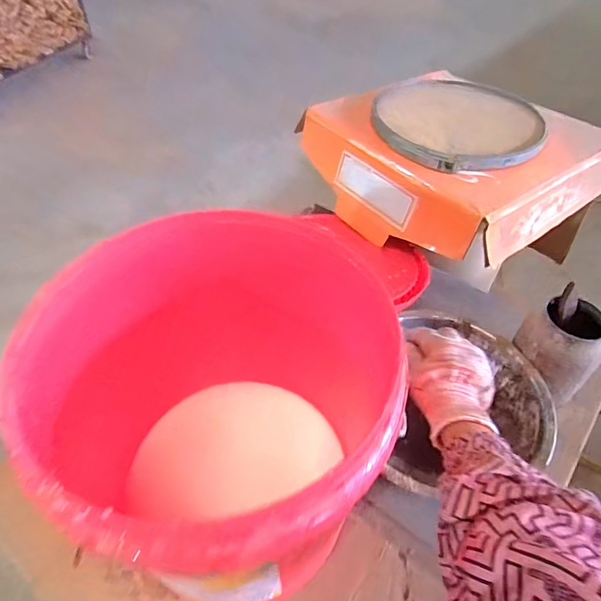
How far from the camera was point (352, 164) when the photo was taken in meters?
0.817

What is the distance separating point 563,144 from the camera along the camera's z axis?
818 mm

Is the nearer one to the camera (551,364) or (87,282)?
(87,282)

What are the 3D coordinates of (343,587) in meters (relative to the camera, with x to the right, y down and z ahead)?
(0.048, 0.323, 0.518)

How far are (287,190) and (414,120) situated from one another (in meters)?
1.371

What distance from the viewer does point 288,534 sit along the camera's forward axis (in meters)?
0.283

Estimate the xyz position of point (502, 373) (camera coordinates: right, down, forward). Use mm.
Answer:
(294, 106, 669)

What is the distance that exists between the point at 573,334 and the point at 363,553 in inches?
15.30

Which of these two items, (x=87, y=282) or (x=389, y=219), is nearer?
(x=87, y=282)

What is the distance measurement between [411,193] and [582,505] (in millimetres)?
529

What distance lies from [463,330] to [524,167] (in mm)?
305

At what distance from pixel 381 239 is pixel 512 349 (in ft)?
0.945

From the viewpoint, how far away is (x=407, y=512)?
576 millimetres

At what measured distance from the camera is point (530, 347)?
0.644 m

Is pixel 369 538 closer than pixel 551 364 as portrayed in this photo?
Yes

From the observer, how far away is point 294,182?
7.041 feet

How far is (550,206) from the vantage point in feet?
2.536

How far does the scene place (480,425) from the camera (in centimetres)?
42.9

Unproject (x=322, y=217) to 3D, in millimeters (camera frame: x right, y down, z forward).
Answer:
(42, -158, 876)

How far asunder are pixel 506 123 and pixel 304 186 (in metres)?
1.362

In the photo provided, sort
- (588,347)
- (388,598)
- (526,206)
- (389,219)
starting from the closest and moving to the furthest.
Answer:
(388,598) → (588,347) → (526,206) → (389,219)

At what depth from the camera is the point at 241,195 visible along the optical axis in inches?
90.75

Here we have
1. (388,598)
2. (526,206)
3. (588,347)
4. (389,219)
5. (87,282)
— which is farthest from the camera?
(389,219)
